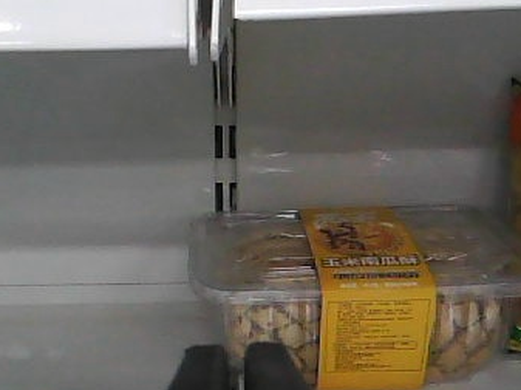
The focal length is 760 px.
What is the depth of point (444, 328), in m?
0.504
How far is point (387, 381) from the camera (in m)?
0.523
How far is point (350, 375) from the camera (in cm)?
52.0
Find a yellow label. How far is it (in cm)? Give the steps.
Pixel: (364, 297)
Endpoints: (323, 302), (437, 293)
Size in pixels = √((437 - 323)² + (302 - 293)²) = 114 px
True size ≈ 7.2 cm
Depth = focal length × true size / size in pixels = 760 × 7.2 / 114 = 48.0 cm
